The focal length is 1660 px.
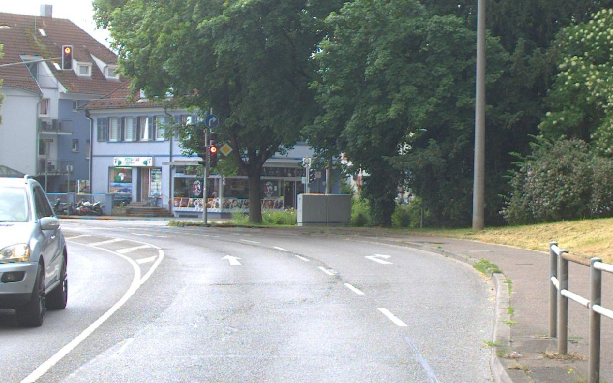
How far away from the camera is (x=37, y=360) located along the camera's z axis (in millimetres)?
15048

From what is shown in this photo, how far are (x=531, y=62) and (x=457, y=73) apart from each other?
7.54ft

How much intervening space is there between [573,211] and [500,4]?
7.65 metres

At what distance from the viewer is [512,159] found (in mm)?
53780

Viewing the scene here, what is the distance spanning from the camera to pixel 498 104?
162 feet

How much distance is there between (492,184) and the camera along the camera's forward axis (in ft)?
162

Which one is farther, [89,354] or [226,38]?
[226,38]

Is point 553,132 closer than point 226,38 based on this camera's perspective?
Yes

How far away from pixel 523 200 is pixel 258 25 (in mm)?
10790

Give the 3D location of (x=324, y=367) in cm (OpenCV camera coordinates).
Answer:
(16, 155, 1474)

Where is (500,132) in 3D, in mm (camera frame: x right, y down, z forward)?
(6254, -1898, 53504)

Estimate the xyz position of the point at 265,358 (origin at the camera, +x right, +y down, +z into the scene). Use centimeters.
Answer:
(-38, 153, 1529)

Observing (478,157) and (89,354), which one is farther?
(478,157)

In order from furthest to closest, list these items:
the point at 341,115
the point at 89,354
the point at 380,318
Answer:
the point at 341,115 > the point at 380,318 > the point at 89,354

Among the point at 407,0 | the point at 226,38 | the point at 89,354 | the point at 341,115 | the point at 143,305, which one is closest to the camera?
the point at 89,354

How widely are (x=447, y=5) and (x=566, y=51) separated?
14.5 ft

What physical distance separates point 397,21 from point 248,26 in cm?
967

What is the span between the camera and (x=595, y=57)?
54724 mm

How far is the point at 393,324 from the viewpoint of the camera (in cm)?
1933

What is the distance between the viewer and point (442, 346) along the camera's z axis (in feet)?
54.5

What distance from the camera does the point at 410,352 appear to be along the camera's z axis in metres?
16.0

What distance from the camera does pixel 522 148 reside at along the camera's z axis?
57.7 m

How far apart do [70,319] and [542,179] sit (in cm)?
3123
